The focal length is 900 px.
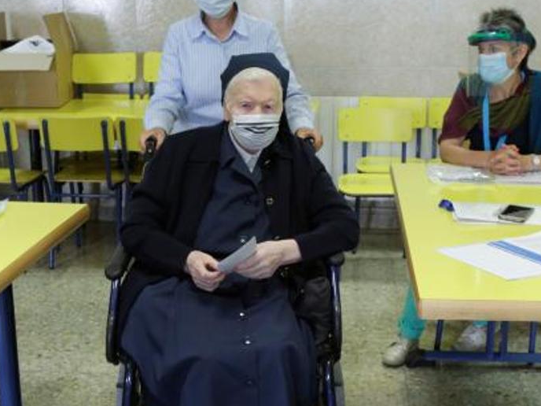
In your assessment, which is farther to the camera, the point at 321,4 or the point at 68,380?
the point at 321,4

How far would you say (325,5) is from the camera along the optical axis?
5.30 meters

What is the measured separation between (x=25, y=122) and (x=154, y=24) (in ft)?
3.81

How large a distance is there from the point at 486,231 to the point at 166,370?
0.89 meters

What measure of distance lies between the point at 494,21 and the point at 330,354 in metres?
1.39

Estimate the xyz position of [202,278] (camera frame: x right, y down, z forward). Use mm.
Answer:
(-165, 182, 2173)

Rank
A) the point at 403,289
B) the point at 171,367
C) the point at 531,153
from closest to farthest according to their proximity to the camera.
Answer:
the point at 171,367 < the point at 531,153 < the point at 403,289

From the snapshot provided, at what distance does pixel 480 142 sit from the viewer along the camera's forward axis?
3.27 meters

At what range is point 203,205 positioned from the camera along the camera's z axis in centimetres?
242

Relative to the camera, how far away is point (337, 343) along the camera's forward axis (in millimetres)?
2222

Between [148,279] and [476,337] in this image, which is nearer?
[148,279]

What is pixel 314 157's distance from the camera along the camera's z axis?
250cm

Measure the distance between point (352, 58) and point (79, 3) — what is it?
1.66 meters

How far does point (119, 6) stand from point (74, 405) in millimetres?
3036

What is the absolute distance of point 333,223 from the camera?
2353mm

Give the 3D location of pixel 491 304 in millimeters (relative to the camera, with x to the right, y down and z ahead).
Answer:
(432, 199, 1757)

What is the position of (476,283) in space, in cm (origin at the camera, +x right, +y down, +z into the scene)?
(43, 17, 186)

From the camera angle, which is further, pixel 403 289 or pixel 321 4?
pixel 321 4

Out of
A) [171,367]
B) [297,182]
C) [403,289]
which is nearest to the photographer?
[171,367]

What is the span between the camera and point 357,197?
14.8 ft

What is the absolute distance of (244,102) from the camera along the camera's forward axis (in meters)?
2.32

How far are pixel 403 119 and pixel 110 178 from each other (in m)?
1.57

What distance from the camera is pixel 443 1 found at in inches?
206
